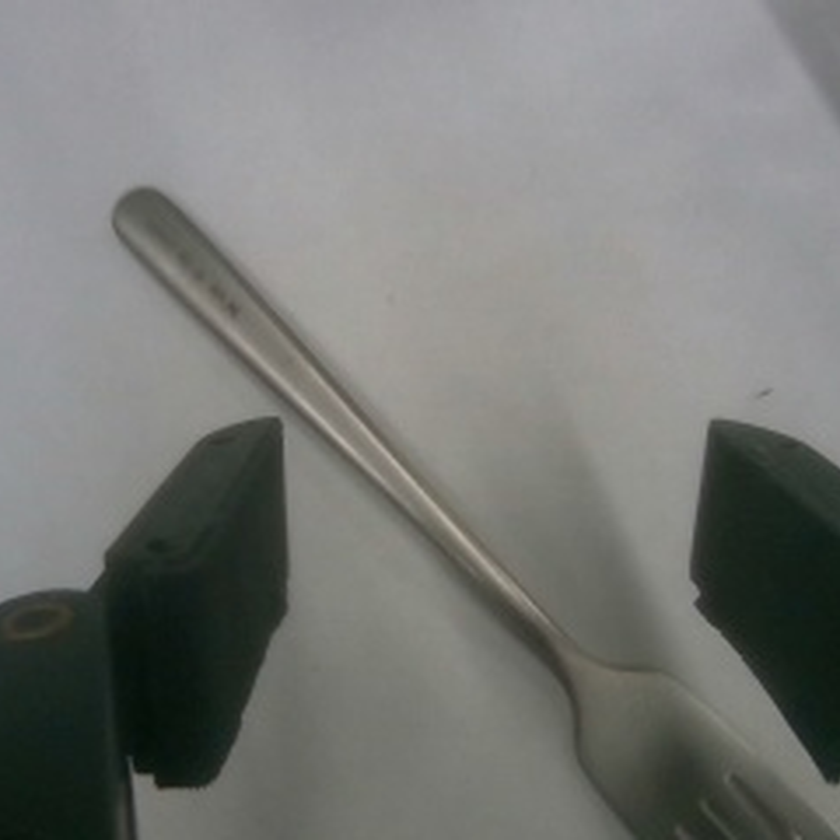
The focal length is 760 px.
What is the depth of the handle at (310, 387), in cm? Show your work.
True size ≈ 12.5 cm
Endpoints: (122, 199), (572, 649)
Size in pixels = √((572 - 122)² + (649 - 199)²) = 636 px
Distance = focal length × true size / size in pixels = 760 × 12.5 / 636 = 14.9 cm
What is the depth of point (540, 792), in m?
0.130
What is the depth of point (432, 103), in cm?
15.7
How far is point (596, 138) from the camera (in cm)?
15.3
